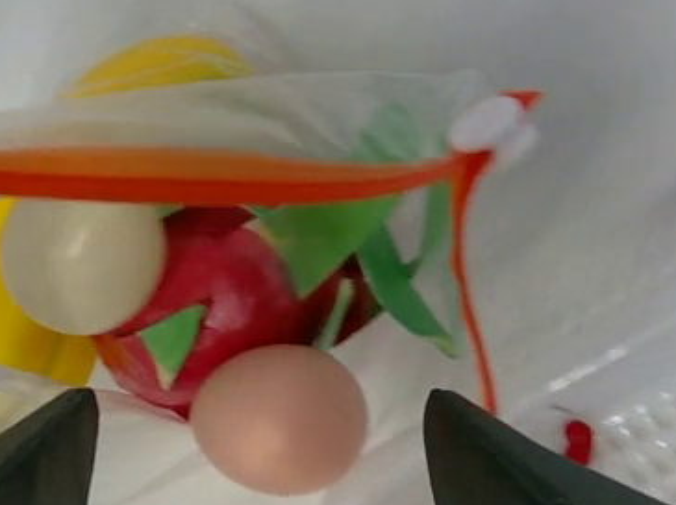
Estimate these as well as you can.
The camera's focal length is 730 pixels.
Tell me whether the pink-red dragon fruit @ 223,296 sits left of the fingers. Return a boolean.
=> True
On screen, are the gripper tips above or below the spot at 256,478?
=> Above
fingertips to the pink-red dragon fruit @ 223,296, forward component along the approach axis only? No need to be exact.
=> 0.06 m
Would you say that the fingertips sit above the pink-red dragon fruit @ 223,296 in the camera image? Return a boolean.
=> False
